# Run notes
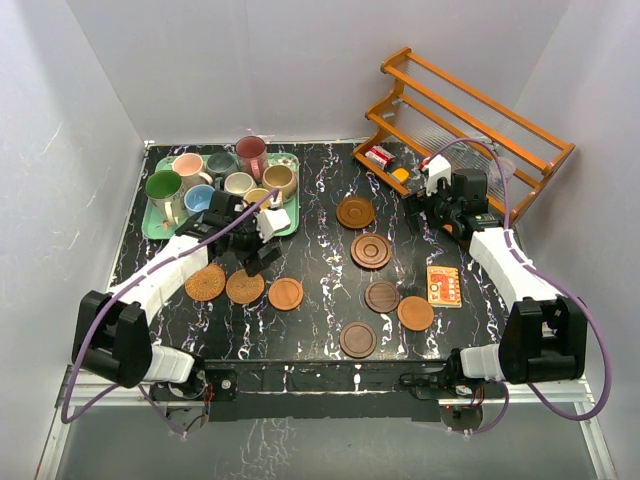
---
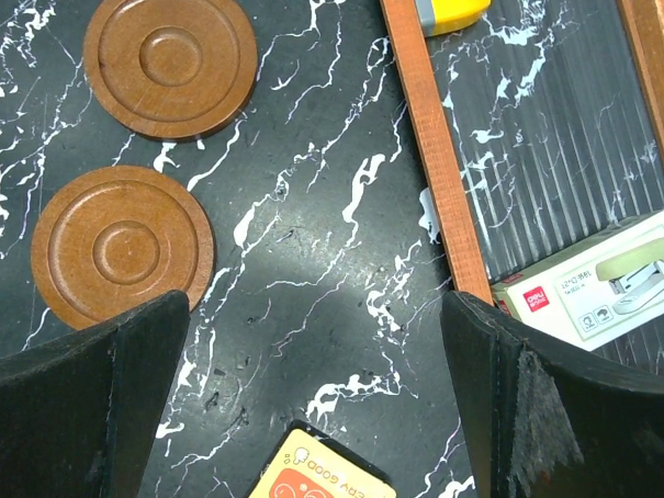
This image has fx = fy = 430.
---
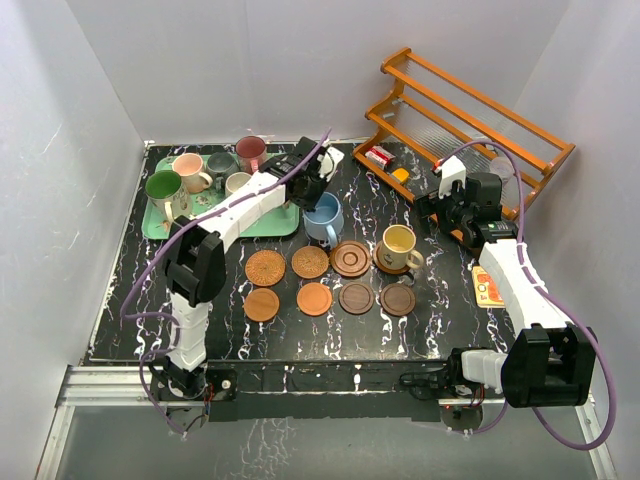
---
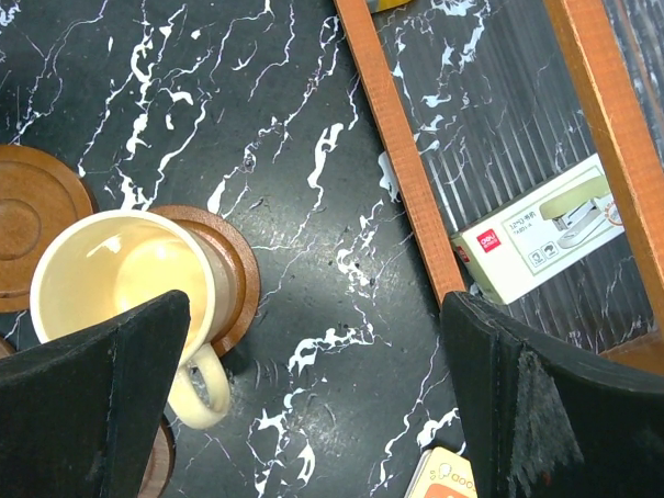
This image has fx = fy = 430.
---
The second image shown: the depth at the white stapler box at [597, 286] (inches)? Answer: It's 10.0 in away.
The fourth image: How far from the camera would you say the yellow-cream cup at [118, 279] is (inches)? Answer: 10.4 in.
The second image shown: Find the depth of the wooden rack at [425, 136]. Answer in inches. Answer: Roughly 10.8 in.
